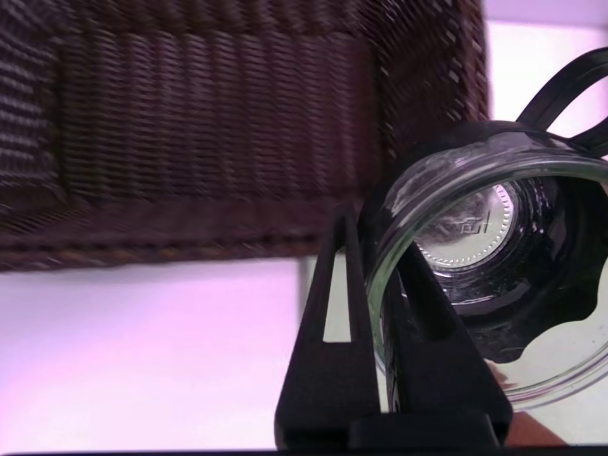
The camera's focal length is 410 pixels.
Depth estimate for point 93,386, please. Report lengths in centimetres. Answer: 28.6 cm.
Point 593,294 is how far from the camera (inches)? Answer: 4.5 in.
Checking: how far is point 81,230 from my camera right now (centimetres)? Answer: 21.2 cm.
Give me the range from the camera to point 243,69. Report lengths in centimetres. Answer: 30.5 cm.
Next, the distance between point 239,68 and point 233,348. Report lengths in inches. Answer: 8.0 in.
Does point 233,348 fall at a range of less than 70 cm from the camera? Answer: Yes.
